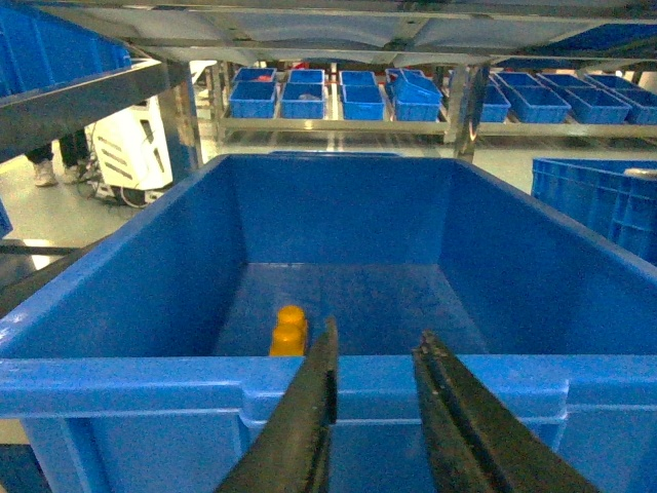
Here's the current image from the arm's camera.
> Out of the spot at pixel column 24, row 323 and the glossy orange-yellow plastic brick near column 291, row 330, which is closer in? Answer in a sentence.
Looking at the spot at pixel column 24, row 323 and the glossy orange-yellow plastic brick near column 291, row 330, what sits nearer the lens is the spot at pixel column 24, row 323.
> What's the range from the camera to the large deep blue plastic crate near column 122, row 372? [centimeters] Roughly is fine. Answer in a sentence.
Relative to the camera, the large deep blue plastic crate near column 122, row 372 sits at a depth of 15 centimetres.
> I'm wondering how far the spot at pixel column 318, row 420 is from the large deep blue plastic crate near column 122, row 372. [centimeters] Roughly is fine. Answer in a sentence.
The large deep blue plastic crate near column 122, row 372 and the spot at pixel column 318, row 420 are 11 centimetres apart.
